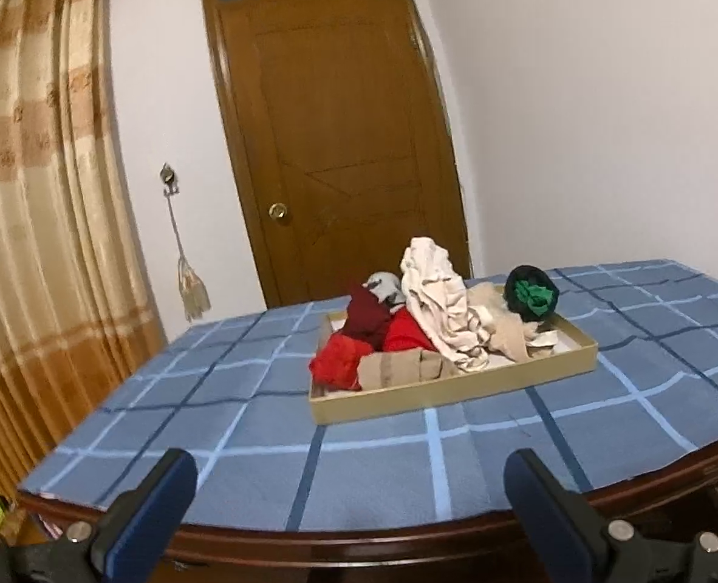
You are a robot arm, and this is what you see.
(1) Camera-to-pixel (389, 356) range, in meters? Leave out the unit.
Solution: 0.361
(2) What's the depth of pixel (528, 210) in this frame, in meters? Leave out the unit.
Solution: 1.231
(3) How far back from the lens is pixel (170, 226), in meters? Leave out the unit.
Solution: 1.281
(4) What's the range from the camera to pixel (625, 295), in meters? Leave out the unit.
Solution: 0.518
(5) What's the spatial distance between pixel (389, 356) and pixel (528, 210), in meters? Leave out the unit.
Solution: 1.111
(6) Could you estimate how far pixel (543, 78) is from the camera, in meters? Leave out the unit.
Solution: 0.933
(7) From where this photo was taken, how far away is pixel (565, 387), in meters? Leave out the unit.
Solution: 0.325
(8) how far away is pixel (562, 94) from the camera in this shot
(in meters) Leave out the unit.
Solution: 0.887
